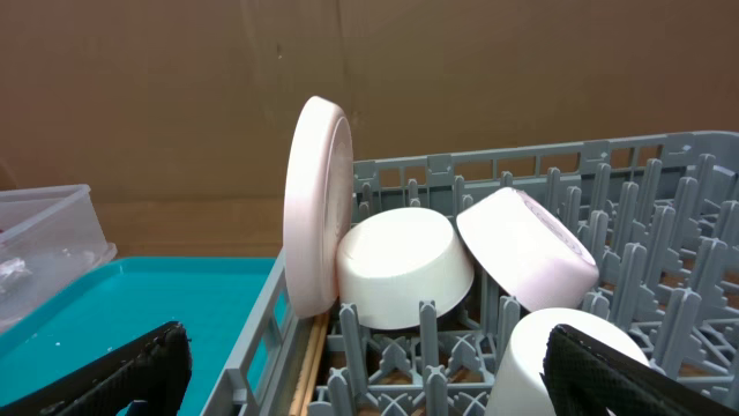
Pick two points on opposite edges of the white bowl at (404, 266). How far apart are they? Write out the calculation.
Actual span ≈ 10.1 cm
Edge pixels: (339, 297), (459, 241)
Span in pixels = √((459 − 339)² + (297 − 241)²) = 132 px
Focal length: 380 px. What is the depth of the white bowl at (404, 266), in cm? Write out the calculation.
Distance from the camera = focal length × actual span / span in pixels = 380 × 10.1 / 132 = 29.1 cm
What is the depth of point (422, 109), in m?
0.578
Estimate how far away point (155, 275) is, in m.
0.474
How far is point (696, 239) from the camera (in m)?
0.388
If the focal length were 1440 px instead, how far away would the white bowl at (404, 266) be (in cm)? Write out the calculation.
Distance from the camera = focal length × actual span / span in pixels = 1440 × 10.1 / 132 = 110.2 cm
